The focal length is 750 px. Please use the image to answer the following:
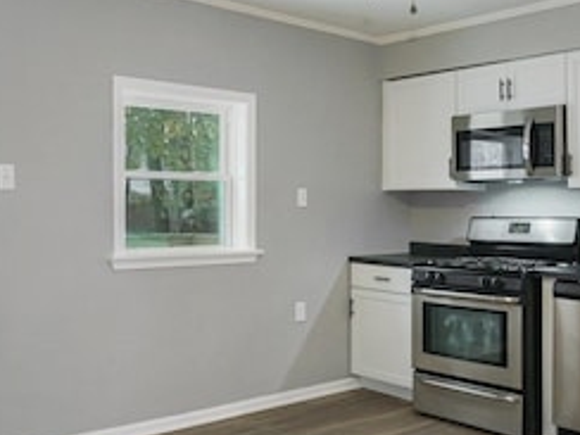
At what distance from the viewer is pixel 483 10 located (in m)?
4.60

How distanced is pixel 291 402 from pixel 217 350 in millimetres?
657

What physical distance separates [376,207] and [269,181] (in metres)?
0.98

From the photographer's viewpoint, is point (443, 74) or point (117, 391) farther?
point (443, 74)

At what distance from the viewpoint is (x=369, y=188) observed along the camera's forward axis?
5.27 metres

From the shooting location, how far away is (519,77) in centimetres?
443

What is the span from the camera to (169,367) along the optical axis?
4.22 meters

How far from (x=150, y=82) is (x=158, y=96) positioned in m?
0.10

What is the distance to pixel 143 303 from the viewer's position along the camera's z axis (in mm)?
4137

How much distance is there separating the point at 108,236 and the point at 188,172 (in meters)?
0.68

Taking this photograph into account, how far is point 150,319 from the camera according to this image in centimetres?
416

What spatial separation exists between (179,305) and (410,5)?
2.25 meters

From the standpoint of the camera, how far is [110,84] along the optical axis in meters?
4.01

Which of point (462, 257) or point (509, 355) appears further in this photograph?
point (462, 257)

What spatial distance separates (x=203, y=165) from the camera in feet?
14.8

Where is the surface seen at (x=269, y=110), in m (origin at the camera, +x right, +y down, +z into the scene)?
(-0.12, -0.67, 4.70)

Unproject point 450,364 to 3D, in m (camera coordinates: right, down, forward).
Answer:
(0.92, 0.84, 4.27)

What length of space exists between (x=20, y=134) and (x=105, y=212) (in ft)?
1.92

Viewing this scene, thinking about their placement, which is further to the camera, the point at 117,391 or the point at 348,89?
the point at 348,89

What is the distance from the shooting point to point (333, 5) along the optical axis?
4.52 meters

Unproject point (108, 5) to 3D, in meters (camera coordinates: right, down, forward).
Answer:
(-0.95, -1.12, 4.00)
